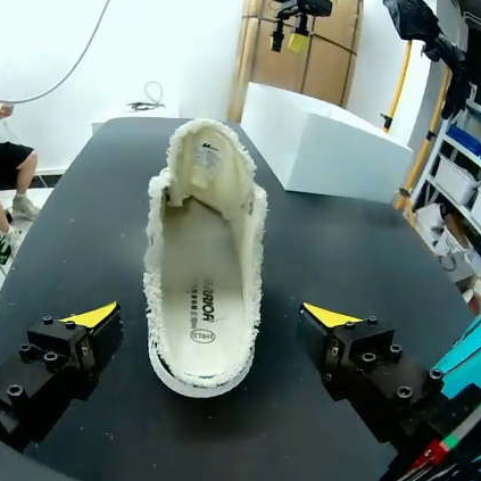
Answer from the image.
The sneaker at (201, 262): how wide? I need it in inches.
approx. 3.1 inches
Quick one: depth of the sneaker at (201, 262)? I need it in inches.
approx. 8.1 inches
